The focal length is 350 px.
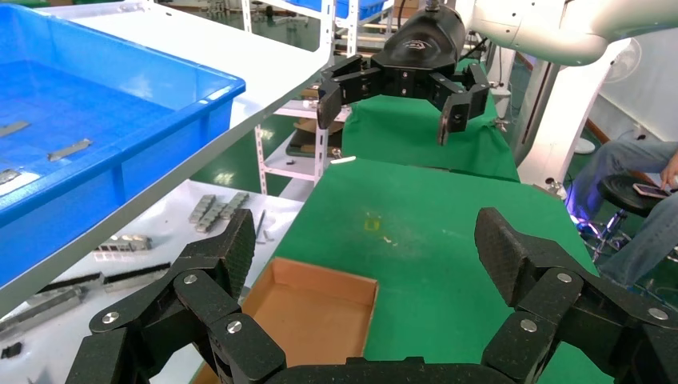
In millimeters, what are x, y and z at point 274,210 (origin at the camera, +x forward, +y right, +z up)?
(1005, -188, -39)

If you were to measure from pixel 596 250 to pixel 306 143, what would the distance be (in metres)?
1.678

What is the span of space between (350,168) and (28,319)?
2.397 feet

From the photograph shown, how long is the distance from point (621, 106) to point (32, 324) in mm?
3948

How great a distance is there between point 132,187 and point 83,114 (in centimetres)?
17.6

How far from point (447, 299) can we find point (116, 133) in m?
0.541

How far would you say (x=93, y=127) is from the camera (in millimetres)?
391

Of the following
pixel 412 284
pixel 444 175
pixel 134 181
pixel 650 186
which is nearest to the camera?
pixel 134 181

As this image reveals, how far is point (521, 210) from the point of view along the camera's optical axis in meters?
0.825

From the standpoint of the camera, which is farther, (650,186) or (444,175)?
(650,186)

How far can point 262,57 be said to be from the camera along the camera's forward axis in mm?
678

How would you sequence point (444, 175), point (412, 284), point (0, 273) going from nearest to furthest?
1. point (0, 273)
2. point (412, 284)
3. point (444, 175)

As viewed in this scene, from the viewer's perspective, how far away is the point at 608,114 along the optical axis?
314.2 cm

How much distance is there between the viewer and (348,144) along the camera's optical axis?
1449mm

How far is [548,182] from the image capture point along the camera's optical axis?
1.936 metres

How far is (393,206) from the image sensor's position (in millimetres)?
804

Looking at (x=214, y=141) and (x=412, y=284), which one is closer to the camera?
(x=214, y=141)

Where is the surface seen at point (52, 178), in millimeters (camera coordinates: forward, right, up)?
(234, -195, 12)

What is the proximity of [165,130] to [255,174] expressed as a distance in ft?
6.121

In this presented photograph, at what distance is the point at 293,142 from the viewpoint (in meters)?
2.037

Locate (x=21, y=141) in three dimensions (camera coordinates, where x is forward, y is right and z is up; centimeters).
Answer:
(34.8, -32.2, 5.6)

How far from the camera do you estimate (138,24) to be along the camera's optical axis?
691 mm

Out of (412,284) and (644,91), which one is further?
(644,91)
